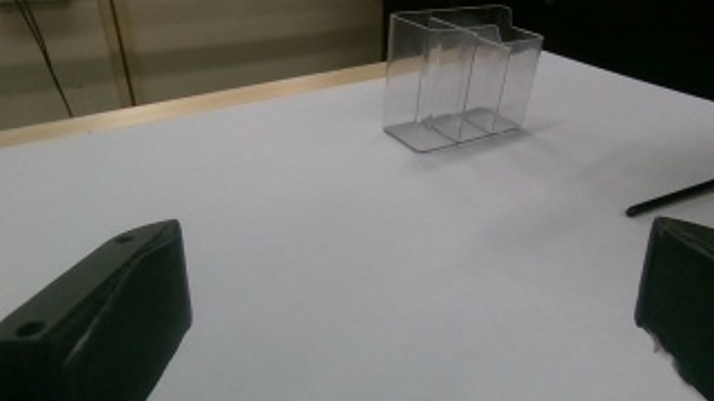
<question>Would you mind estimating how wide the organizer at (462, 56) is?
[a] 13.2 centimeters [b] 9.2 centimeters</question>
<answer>a</answer>
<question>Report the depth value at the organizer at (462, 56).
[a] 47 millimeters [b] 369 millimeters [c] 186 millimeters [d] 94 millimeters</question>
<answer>b</answer>
